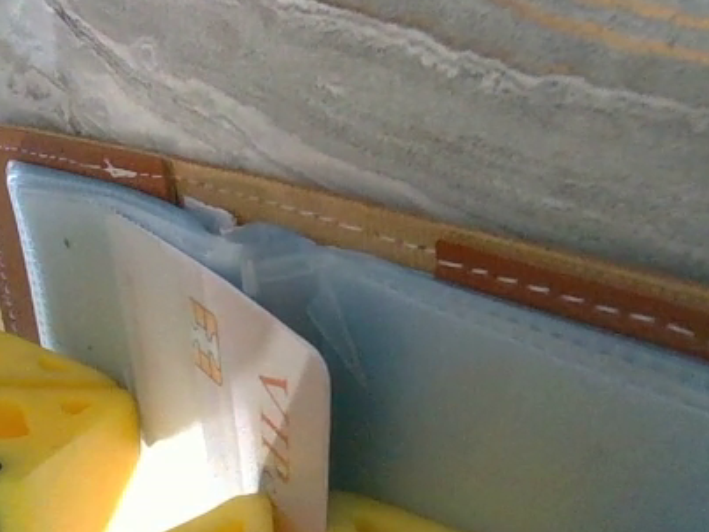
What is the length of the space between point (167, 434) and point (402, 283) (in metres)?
0.057

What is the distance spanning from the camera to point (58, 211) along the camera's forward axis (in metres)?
0.112

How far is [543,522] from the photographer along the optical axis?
7.3cm

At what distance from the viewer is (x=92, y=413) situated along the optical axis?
109 millimetres

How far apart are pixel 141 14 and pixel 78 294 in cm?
5.2

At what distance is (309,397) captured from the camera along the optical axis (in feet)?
0.257

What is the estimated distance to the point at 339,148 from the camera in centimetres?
8.0

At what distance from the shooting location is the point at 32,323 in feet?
0.435

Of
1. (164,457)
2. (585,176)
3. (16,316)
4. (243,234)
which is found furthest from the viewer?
(16,316)

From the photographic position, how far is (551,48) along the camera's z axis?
0.203 ft

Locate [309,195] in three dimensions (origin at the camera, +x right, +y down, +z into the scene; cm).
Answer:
(-0.6, -0.9, 8.4)

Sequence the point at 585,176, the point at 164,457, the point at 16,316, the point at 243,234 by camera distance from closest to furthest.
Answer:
the point at 585,176 < the point at 243,234 < the point at 164,457 < the point at 16,316

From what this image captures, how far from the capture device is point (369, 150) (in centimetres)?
7.7

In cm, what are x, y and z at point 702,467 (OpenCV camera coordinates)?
(3.0, 1.7, 6.1)

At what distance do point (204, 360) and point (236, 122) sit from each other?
33 millimetres

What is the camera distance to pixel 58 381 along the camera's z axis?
0.114 m

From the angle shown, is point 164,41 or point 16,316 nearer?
point 164,41

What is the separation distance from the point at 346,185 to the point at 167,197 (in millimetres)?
32

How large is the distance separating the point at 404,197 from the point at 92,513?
0.241 ft

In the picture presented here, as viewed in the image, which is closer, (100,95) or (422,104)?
(422,104)

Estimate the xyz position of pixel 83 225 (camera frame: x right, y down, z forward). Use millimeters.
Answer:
(-45, -7, 109)

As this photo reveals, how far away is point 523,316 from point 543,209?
0.011 meters
